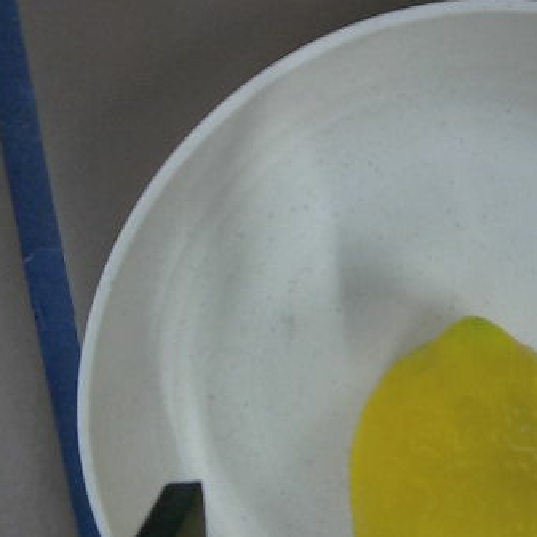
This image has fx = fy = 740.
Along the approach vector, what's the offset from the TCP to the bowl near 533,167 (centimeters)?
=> 5 cm more.
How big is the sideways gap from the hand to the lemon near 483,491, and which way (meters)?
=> 0.01 m to the right, approximately.
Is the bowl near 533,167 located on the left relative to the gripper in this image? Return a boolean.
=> False
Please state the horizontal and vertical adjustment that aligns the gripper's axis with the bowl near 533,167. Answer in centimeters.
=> Move 3 cm to the right and 7 cm up.
